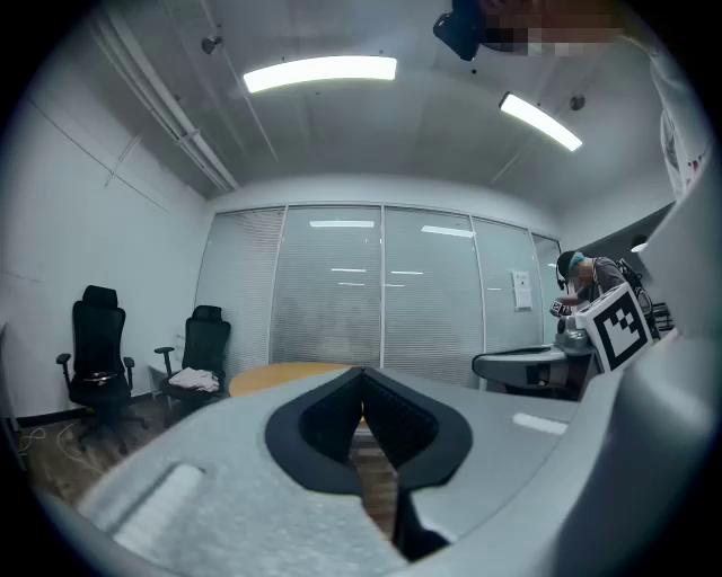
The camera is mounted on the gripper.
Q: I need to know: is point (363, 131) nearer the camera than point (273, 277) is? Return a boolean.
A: False
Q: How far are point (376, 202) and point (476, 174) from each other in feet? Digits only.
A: 5.6
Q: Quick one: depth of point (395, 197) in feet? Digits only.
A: 6.1
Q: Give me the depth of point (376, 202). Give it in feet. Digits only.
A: 6.0
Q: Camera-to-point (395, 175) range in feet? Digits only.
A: 6.3
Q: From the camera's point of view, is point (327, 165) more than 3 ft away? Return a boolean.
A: True
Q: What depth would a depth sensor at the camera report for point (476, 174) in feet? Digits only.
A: 6.5
